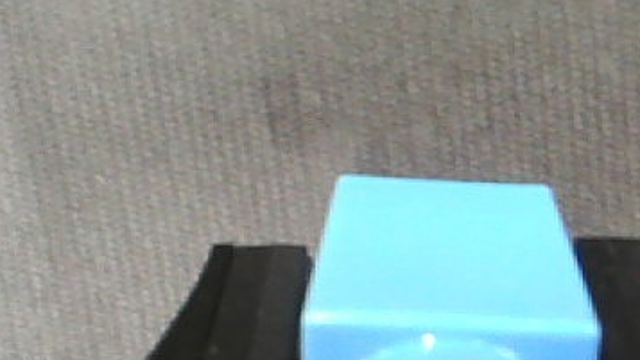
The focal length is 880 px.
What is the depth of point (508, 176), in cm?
16.6
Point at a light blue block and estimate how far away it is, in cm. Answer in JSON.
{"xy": [450, 332], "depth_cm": 8.5}
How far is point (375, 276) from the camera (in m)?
0.091
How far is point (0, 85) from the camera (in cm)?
16.6
